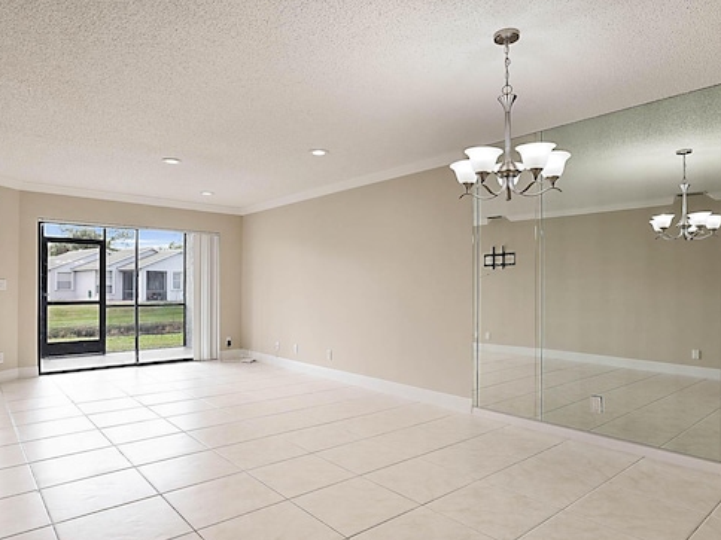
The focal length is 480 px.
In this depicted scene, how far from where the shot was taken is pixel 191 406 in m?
4.79

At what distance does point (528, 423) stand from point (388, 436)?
1263 mm

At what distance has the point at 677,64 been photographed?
2.90 metres

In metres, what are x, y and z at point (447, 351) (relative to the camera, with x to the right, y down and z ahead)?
(0.87, 0.82, 4.80)

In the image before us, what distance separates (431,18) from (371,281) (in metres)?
3.54

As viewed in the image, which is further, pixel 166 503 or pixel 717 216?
pixel 717 216

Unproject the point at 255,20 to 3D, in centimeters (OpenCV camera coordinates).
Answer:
(-52, -123, 242)

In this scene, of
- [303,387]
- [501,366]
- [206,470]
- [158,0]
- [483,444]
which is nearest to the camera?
[158,0]

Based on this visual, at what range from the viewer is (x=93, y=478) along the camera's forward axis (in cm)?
300

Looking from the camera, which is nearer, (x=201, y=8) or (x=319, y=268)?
(x=201, y=8)

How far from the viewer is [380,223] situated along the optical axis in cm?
557

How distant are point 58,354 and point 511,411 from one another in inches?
279

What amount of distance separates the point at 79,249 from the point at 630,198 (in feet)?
24.8

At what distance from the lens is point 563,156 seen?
2835mm

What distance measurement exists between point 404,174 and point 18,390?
4.96 metres

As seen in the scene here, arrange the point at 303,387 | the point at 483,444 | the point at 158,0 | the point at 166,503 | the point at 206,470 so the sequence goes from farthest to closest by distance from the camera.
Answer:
the point at 303,387 → the point at 483,444 → the point at 206,470 → the point at 166,503 → the point at 158,0

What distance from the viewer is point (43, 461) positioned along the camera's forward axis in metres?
3.27

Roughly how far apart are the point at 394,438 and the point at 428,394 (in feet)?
3.95

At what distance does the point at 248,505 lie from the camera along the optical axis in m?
2.65

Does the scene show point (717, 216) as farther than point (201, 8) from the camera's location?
Yes

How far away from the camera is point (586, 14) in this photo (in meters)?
2.37

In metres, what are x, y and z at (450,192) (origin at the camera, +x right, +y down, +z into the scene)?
(0.89, -0.76, 4.81)

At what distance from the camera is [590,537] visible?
2.32 metres
